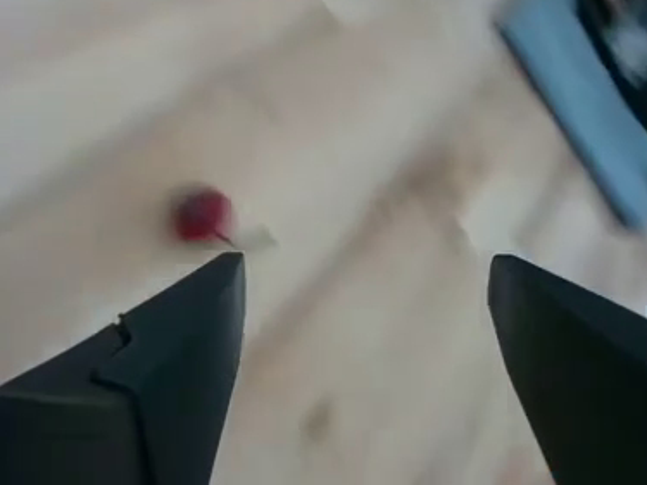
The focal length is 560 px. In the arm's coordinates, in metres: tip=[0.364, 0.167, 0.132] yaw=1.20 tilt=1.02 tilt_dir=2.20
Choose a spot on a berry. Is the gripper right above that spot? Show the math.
Berry: at (204, 216)
Where the gripper would land: (113, 351)
Offset right in the picture ≈ 0.020 m
Offset up in the picture ≈ 0.051 m
Picture right, in the arm's axes = (cos(yaw), sin(yaw)) = (cos(1.20), sin(1.20)) = (0.362, 0.932)
Picture up, in the arm's axes = (-sin(yaw), cos(yaw)) = (-0.932, 0.362)
Move = offset right × picture right + offset up × picture up = 0.020 × (0.362, 0.932) + 0.051 × (-0.932, 0.362) = (-0.040, 0.037) m
New position = tip + move = (0.364, 0.167) + (-0.040, 0.037) = (0.324, 0.204) m
Distance to move = √((-0.040)² + 0.037²) = 0.054 m
Lined up (within 0.02 m)? 0.054 ≥ 0.02, so no
